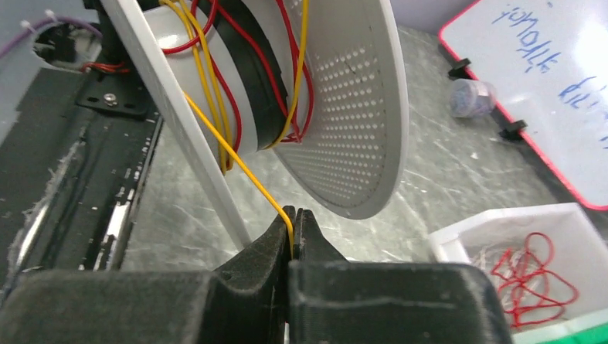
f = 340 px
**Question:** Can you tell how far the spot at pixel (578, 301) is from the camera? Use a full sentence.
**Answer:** The spot at pixel (578, 301) sits 0.364 meters from the camera.

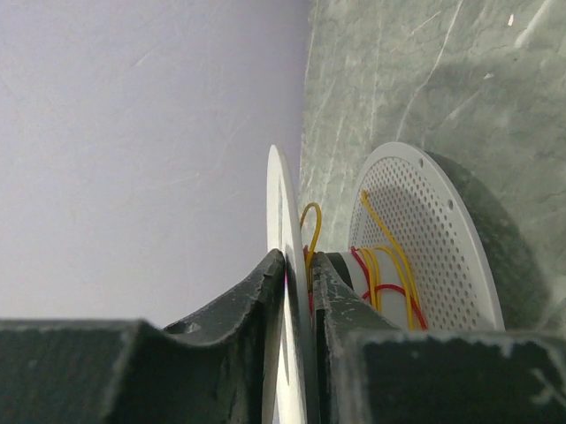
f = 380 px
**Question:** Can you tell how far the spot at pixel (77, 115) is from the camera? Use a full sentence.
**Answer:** The spot at pixel (77, 115) sits 0.420 meters from the camera.

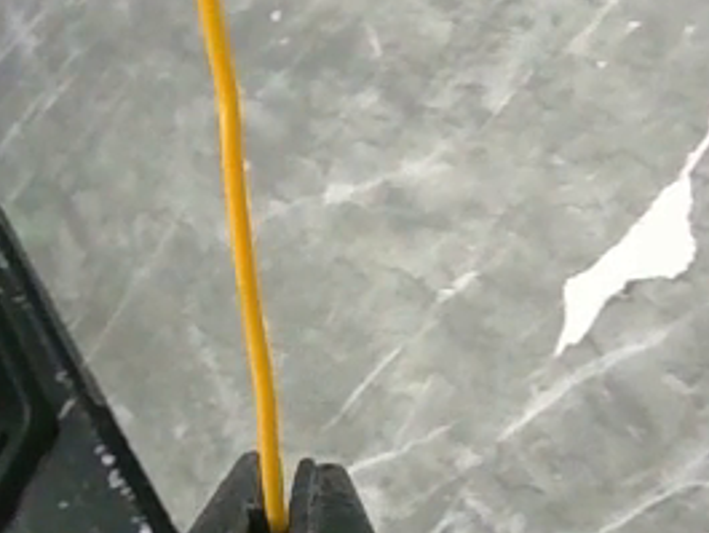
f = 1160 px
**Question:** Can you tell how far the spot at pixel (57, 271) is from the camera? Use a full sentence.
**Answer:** The spot at pixel (57, 271) sits 0.385 meters from the camera.

